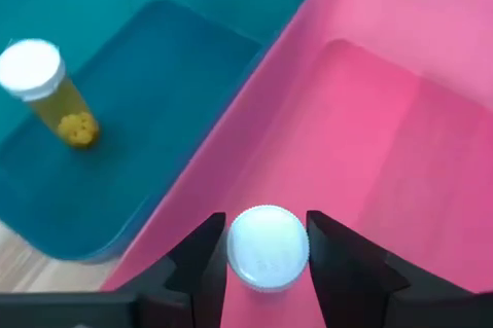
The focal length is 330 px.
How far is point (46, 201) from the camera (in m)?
0.18
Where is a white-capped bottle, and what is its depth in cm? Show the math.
Position in the image: (267, 249)
Opposite edges: (268, 205), (268, 291)
Size in the image = 291 - 205 = 86 px
Real size ~ 2.6 cm
Distance from the camera = focal length * real size / size in the image = 330 * 2.6 / 86 = 10.0 cm
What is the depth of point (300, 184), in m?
0.20
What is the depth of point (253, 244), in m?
0.10
